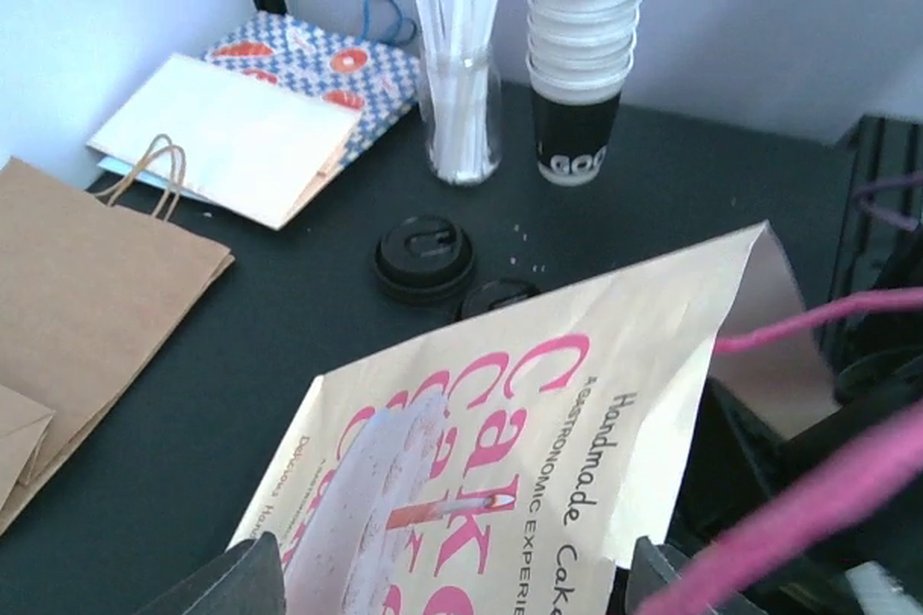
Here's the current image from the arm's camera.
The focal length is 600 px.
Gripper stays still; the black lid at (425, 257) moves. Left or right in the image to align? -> right
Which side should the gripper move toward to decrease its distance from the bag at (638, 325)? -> right
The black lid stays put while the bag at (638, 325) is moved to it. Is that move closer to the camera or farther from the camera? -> farther
